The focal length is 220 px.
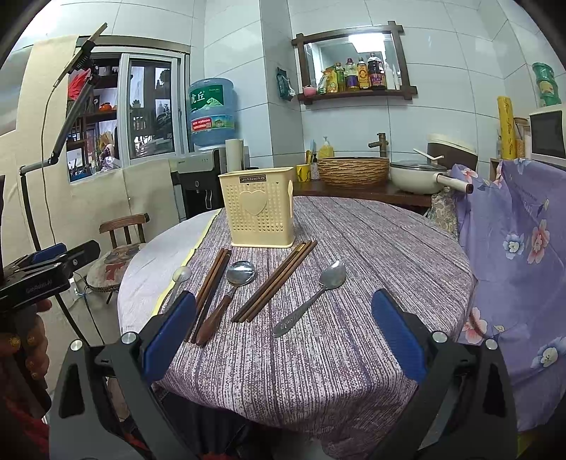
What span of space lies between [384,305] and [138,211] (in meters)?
1.173

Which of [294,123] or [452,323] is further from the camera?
[294,123]

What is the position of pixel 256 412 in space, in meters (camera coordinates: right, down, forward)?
(-0.023, 0.159, 0.138)

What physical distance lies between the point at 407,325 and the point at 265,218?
14.20 inches

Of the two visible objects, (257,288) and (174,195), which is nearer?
(257,288)

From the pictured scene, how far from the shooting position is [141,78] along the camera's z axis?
2.734 ft

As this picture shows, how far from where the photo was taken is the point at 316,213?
641 millimetres

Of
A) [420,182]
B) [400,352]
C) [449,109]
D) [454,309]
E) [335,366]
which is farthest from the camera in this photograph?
[449,109]

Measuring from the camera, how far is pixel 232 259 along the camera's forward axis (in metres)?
0.402

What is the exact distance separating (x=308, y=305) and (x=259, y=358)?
3.86 inches

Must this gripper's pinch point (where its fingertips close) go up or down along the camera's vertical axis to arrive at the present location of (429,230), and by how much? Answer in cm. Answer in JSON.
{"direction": "up", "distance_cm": 3.4}

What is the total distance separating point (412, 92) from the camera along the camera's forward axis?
896mm

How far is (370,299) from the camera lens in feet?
0.841

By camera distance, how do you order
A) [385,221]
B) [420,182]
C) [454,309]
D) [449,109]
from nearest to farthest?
[454,309], [385,221], [420,182], [449,109]

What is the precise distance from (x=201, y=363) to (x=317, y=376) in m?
0.116

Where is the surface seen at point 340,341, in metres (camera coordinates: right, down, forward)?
(0.061, 0.117, 0.200)

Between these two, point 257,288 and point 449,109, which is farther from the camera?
point 449,109

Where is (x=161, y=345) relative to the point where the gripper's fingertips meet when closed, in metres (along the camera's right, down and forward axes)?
(-0.050, 0.010, -0.061)

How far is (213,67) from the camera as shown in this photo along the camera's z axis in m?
1.083

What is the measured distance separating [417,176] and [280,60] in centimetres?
104.5

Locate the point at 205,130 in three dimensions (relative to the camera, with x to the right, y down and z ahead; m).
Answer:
(-0.393, -0.504, 0.986)

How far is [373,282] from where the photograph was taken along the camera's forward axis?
292 millimetres

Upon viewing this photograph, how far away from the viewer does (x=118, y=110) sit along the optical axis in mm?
751

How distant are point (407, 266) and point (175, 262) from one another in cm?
43.5

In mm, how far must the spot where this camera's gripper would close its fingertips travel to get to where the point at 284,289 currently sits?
178

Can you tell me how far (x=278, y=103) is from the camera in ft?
3.599

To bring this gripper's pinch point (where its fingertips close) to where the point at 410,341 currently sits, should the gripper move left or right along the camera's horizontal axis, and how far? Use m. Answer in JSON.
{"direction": "right", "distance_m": 0.050}
